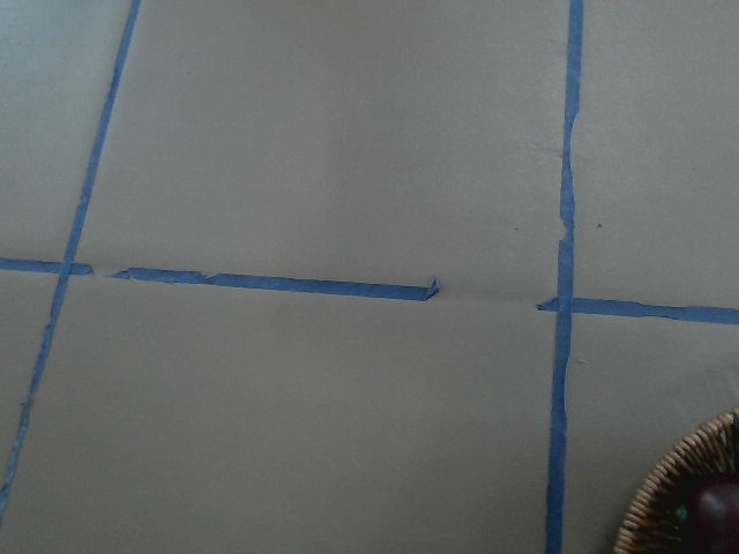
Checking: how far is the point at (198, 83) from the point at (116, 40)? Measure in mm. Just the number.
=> 109
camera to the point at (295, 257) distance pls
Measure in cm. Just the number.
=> 41
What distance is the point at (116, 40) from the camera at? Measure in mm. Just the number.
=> 504
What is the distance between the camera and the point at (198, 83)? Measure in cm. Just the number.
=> 47
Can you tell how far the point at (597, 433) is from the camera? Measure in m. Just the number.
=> 0.33
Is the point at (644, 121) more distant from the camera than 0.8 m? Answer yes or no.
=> No.
